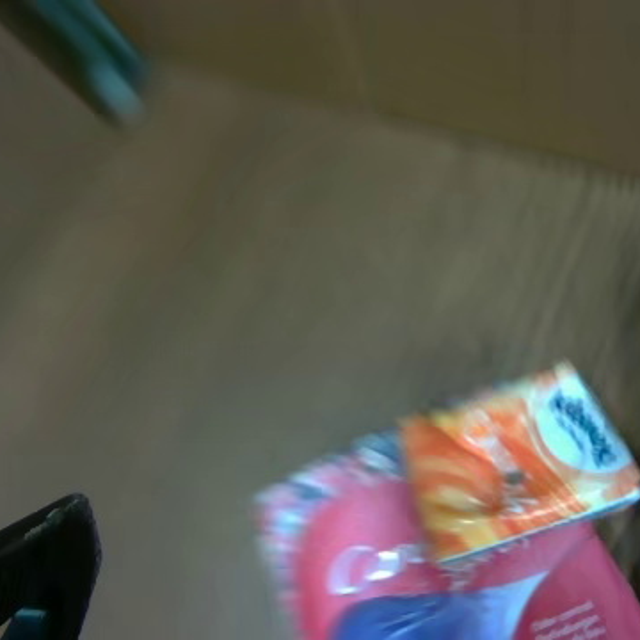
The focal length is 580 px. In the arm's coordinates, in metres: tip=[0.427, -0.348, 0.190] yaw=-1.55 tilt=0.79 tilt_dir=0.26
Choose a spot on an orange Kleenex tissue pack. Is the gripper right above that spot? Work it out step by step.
Orange Kleenex tissue pack: pixel (523, 468)
Spot straight below the gripper: (450, 523)
Gap right in the picture ≈ 0.025 m
Gap up in the picture ≈ 0.018 m
Picture right, in the arm's axes = (cos(yaw), sin(yaw)) = (cos(-1.55), sin(-1.55)) = (0.021, -1.000)
Picture up, in the arm's axes = (-sin(yaw), cos(yaw)) = (1.000, 0.021)
Move = gap right * picture right + gap up * picture up = 0.025 * (0.021, -1.000) + 0.018 * (1.000, 0.021) = (0.019, -0.025) m
Goal = tip + move = (0.427, -0.348) + (0.019, -0.025) = (0.446, -0.373) m
Distance to move = sqrt(0.019^2 + (-0.025)^2) = 0.031 m
Lined up (within 0.02 m)? 0.031 >= 0.02, so no
